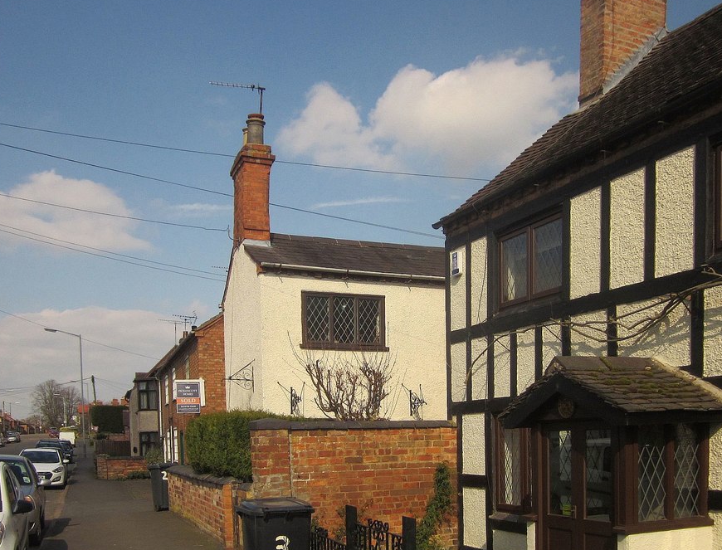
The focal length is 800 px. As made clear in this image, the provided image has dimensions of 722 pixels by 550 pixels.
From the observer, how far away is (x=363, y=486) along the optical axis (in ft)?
36.6

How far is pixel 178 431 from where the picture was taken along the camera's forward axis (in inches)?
1138

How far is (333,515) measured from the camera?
35.8 feet

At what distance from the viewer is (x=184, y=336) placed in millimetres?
26628

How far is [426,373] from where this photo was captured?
18.2 metres

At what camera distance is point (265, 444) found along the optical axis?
10592mm

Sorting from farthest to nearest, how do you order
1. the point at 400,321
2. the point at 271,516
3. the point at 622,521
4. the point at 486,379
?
1. the point at 400,321
2. the point at 486,379
3. the point at 271,516
4. the point at 622,521

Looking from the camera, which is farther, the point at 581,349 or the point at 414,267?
the point at 414,267

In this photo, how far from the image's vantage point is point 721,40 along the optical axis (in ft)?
28.7

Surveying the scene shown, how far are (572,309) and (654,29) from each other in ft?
17.1

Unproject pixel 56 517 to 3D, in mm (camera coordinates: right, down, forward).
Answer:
(-6902, 5486, 18300)

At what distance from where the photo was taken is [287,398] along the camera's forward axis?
16.8 meters

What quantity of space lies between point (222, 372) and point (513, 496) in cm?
1481

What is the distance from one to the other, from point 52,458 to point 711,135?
2633 centimetres

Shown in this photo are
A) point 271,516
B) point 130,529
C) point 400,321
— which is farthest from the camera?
point 400,321

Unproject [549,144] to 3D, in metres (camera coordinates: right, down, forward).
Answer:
(2.59, -1.78, 10.95)

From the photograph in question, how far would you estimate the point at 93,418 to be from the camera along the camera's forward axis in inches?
2599

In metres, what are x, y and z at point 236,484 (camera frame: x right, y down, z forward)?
(-1.91, 3.21, 12.33)

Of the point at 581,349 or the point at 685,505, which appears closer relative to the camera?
the point at 685,505

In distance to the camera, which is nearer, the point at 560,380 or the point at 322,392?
the point at 560,380

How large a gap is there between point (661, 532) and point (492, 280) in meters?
4.40

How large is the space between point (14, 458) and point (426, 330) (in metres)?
9.00

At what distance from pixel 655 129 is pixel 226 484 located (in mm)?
8168
